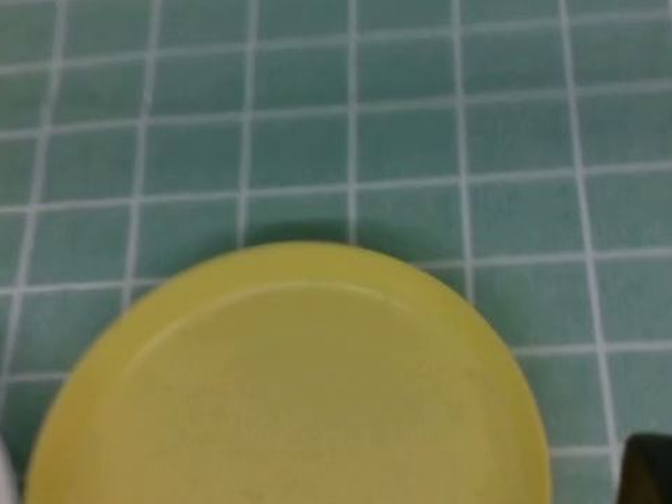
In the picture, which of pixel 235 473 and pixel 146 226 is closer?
pixel 235 473

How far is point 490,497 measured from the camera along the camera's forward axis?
324mm

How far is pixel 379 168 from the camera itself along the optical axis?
0.391 meters

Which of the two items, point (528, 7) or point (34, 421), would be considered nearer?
point (34, 421)

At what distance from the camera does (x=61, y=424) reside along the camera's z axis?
0.346m

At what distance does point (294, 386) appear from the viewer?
0.352m

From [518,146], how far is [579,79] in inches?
1.76

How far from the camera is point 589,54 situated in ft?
1.318

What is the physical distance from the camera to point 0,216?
402 mm

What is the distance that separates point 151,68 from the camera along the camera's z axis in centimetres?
42.5

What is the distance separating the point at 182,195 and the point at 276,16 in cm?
10.6

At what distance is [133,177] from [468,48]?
170 millimetres

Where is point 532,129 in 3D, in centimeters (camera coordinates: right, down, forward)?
(9.0, -5.6, 39.0)

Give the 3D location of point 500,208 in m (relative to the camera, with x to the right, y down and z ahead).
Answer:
(0.073, -0.019, 0.377)

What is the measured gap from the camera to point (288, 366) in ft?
1.167

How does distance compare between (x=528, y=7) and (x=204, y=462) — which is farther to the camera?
(x=528, y=7)

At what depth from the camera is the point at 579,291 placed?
0.359 metres

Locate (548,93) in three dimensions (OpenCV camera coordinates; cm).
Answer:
(9.8, -7.3, 39.6)

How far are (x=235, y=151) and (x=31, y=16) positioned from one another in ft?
0.457

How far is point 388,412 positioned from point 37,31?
0.877ft
